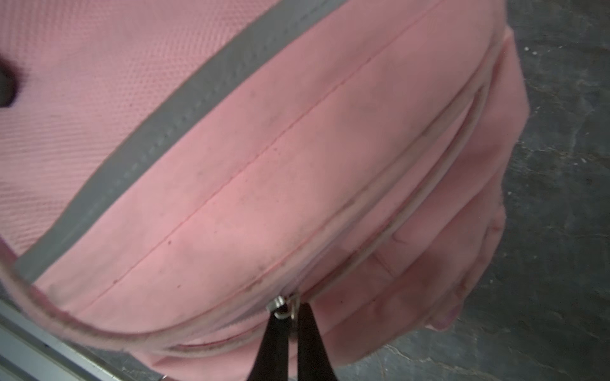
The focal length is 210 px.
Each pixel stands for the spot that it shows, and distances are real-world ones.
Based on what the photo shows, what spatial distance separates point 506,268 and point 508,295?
0.072ft

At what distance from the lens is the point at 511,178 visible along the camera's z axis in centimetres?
18.6

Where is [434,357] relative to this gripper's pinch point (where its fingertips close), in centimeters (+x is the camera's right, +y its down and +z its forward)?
(12.3, 8.4, 8.9)

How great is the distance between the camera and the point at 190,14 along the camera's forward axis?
64 mm

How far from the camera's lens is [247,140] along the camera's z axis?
2.50 inches

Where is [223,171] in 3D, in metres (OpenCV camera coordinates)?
(-0.020, -0.005, 0.063)

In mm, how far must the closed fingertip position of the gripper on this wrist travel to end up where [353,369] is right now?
141

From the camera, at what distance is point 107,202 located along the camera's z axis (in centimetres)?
6.4

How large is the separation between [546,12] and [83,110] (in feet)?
1.109

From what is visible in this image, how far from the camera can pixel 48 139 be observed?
0.212 ft

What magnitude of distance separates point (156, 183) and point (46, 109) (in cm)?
4.1

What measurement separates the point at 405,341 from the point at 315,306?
0.120m

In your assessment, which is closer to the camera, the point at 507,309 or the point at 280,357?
the point at 280,357

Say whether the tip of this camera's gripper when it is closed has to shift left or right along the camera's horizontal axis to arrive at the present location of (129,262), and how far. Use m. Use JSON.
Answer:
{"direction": "left", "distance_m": 0.049}

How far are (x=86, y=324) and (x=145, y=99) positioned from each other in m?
0.069

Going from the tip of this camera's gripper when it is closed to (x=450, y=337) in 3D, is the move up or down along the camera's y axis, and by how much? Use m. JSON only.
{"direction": "down", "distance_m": 0.068}

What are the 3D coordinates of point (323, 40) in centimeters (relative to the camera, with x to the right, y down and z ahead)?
(1.0, -4.4, 6.6)

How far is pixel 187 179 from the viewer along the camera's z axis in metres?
0.063

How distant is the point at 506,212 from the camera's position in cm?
18.5

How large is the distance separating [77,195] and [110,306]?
0.111 feet

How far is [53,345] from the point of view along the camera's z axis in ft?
0.651

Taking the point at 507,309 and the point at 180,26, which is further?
the point at 507,309

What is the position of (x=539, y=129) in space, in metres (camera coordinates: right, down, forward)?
(0.216, -0.050, 0.186)

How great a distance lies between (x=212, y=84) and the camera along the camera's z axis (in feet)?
0.200

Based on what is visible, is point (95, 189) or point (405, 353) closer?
point (95, 189)
